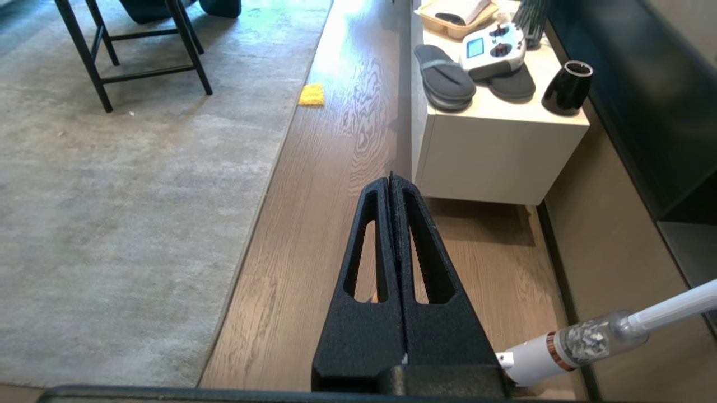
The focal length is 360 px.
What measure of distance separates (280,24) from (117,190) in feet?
4.27

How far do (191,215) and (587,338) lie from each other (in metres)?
1.09

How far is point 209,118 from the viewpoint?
1460 millimetres

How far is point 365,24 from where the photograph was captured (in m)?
2.05

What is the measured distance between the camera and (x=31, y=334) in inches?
35.29

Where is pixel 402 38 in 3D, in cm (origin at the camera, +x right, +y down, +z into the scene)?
(25.3, -89.5, 196.1)

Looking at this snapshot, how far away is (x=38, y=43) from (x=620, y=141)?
2537 mm

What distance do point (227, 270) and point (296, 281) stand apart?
202 millimetres

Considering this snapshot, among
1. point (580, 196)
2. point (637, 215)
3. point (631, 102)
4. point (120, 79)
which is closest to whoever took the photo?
point (637, 215)

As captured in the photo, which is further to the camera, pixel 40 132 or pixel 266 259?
pixel 40 132

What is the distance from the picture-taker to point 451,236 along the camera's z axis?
113.1 cm

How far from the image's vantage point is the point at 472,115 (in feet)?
2.83

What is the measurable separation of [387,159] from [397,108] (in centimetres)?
33.0

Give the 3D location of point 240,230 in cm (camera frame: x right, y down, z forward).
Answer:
(-36.1, 8.9, 111.2)

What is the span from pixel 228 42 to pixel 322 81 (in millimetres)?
614

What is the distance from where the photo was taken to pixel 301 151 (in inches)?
53.34

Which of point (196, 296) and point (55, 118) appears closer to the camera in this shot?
point (196, 296)

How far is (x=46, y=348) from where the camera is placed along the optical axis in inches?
34.45

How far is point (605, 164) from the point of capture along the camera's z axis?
2.854 ft

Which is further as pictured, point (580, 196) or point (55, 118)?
point (55, 118)

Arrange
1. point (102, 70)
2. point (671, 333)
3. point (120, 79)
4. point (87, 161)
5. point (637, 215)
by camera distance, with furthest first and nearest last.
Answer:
1. point (102, 70)
2. point (120, 79)
3. point (87, 161)
4. point (637, 215)
5. point (671, 333)

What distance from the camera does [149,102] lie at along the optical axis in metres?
1.52

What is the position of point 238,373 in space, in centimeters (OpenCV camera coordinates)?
(-28.3, 41.2, 85.2)
